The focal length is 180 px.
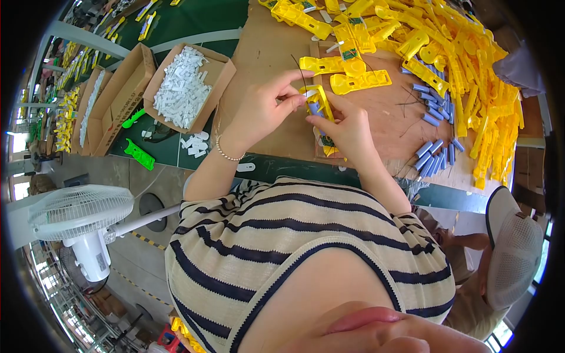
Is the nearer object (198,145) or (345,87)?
(345,87)

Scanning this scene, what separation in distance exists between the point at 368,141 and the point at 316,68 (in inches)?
8.77

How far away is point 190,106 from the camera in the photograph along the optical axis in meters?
0.402

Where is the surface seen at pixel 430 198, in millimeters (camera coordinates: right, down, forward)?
(456, 67, 411)

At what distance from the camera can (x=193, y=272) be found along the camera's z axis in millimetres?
168

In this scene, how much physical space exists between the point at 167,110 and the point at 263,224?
40.7 cm

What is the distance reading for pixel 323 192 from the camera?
28.2 centimetres

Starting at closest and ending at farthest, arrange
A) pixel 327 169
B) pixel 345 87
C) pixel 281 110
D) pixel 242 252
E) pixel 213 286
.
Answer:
pixel 213 286
pixel 242 252
pixel 281 110
pixel 345 87
pixel 327 169

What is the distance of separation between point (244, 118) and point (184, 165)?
0.319m

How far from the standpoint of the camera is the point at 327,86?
14.80 inches

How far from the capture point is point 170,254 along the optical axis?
19.6 centimetres

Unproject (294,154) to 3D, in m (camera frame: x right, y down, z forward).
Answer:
(0.031, -0.053, 0.430)

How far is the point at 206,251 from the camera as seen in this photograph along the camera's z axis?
19.9cm

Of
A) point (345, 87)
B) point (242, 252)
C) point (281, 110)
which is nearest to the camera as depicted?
point (242, 252)

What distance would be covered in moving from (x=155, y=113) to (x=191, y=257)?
43.7 centimetres

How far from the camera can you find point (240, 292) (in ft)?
0.529

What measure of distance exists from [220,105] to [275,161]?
0.206 meters

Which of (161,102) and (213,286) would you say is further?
(161,102)

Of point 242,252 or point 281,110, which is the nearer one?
point 242,252

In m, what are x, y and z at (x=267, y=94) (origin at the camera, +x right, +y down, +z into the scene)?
(-0.019, -0.111, 0.222)

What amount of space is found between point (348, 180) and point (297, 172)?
13.2 cm

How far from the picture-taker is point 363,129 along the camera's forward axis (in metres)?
0.251

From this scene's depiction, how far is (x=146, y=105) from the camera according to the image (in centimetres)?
38.6
